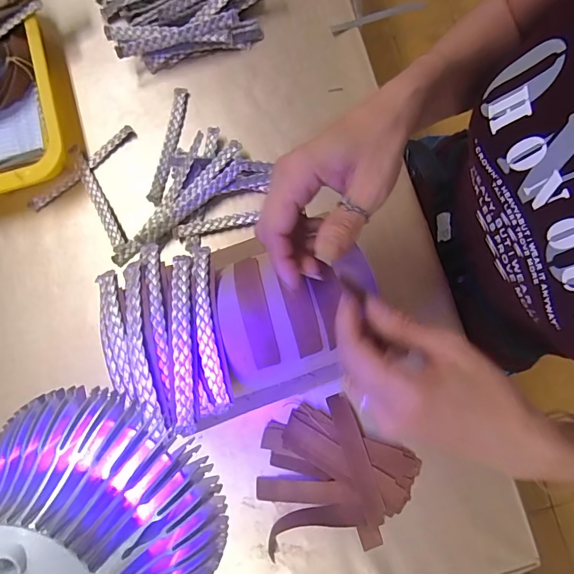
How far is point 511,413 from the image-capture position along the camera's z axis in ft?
0.75

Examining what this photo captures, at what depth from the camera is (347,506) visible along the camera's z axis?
375mm

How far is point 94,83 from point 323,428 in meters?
0.45

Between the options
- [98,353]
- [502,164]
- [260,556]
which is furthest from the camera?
[98,353]

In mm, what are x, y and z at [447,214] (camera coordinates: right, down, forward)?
(167, -76, 431)

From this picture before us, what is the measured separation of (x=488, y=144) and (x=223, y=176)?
251mm

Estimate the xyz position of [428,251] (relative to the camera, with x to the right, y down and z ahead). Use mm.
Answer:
(148, -37, 433)

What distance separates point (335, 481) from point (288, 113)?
37.9cm

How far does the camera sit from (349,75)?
0.46 metres

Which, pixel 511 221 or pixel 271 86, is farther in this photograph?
pixel 271 86

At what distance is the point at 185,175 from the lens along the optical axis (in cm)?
42.5

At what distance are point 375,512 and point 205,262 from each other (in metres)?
0.27

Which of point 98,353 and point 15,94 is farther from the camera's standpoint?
point 15,94

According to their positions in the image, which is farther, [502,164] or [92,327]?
[92,327]

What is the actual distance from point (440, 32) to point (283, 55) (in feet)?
3.60

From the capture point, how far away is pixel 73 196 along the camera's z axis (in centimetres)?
44.3

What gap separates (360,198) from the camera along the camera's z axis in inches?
9.43

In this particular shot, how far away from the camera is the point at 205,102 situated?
457 millimetres

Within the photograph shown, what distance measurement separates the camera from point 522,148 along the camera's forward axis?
0.811 ft

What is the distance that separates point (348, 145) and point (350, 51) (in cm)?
28.7

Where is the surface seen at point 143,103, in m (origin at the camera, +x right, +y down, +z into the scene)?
(-0.160, -0.205, 0.464)

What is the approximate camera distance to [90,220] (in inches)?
17.07

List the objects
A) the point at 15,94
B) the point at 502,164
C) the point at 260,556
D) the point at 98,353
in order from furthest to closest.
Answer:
1. the point at 15,94
2. the point at 98,353
3. the point at 260,556
4. the point at 502,164
